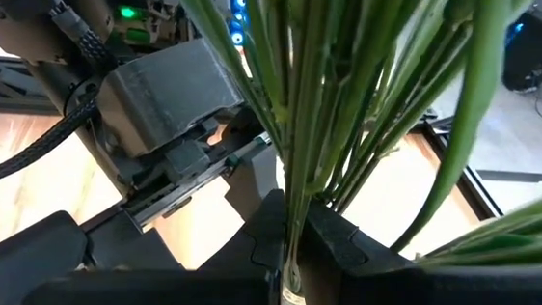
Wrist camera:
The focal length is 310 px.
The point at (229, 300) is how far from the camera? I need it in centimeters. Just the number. 3.5
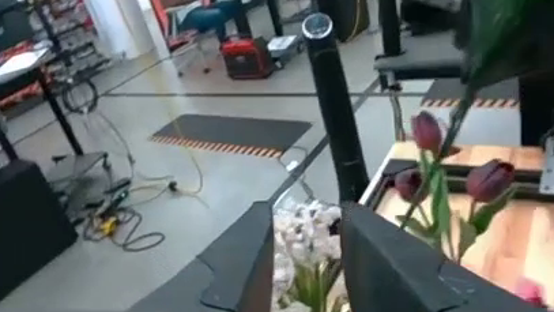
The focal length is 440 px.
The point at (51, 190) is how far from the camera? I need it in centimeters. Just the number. 258.1
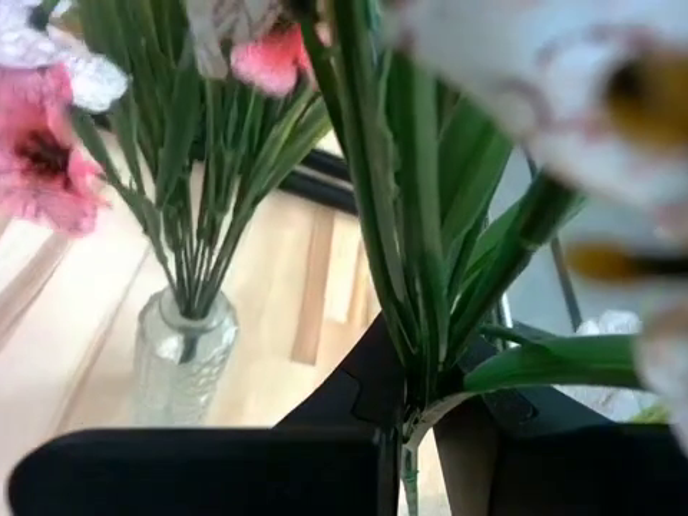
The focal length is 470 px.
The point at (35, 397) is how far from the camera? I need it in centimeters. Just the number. 32.5
